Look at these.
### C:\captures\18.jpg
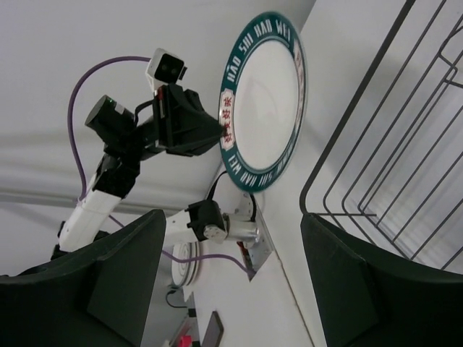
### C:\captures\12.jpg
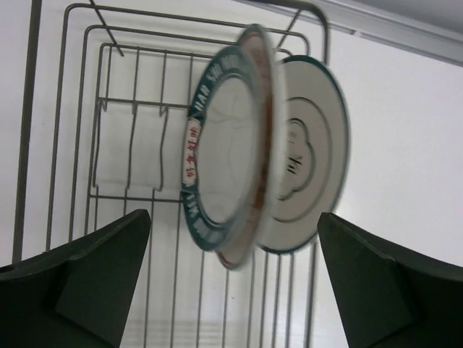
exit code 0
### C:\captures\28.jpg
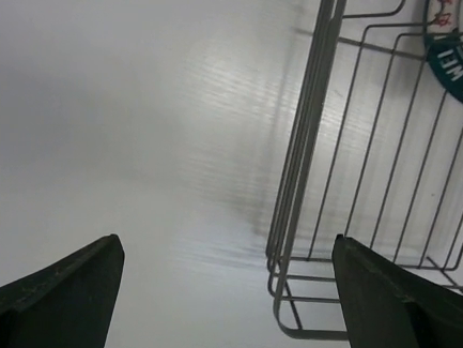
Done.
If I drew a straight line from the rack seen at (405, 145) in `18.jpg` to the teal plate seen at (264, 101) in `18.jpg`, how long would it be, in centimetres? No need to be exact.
22 cm
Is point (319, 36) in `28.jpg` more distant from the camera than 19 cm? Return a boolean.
true
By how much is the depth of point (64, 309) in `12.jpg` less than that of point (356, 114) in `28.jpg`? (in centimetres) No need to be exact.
29 cm
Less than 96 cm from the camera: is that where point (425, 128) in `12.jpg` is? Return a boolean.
true
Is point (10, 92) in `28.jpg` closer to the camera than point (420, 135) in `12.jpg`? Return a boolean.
true
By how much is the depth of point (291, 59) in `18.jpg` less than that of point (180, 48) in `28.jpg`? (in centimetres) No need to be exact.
8 cm
